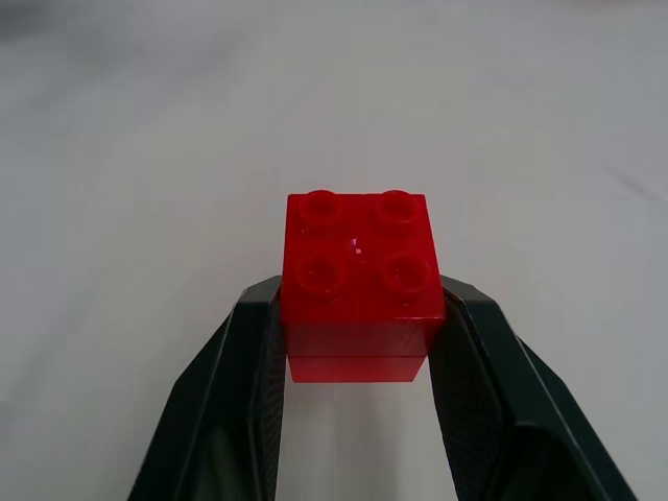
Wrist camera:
Question: Width of the red cube please. (Unit: inches)
Answer: 1.2

Question: How long is the red cube please? (Unit: inches)
Answer: 1.7

